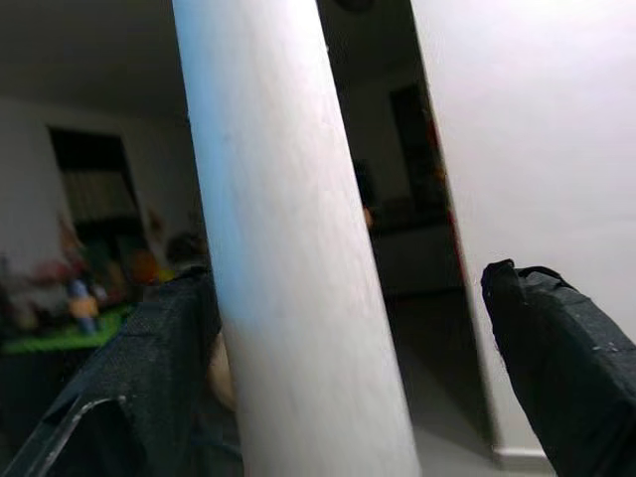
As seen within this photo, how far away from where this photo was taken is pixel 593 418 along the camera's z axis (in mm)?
63

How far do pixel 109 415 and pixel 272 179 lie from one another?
47mm

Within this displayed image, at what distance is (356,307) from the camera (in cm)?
7.8

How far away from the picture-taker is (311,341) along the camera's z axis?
0.075 m

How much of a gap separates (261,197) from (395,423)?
2.00 inches

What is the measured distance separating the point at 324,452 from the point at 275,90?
6.9cm

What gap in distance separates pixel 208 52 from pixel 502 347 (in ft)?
0.301

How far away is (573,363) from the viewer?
0.218ft

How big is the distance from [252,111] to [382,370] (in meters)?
0.056

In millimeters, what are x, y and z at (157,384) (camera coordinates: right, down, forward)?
(-27, 25, 67)

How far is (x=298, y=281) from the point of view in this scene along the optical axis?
2.98 inches

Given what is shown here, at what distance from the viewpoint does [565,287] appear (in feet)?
0.262

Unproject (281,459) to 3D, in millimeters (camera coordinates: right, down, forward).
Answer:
(-7, 43, 75)

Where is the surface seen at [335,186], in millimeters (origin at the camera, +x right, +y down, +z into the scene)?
(3, -10, 81)

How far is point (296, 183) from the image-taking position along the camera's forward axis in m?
0.077

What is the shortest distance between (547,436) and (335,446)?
40mm

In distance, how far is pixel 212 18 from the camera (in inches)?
3.31

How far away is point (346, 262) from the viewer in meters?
0.079
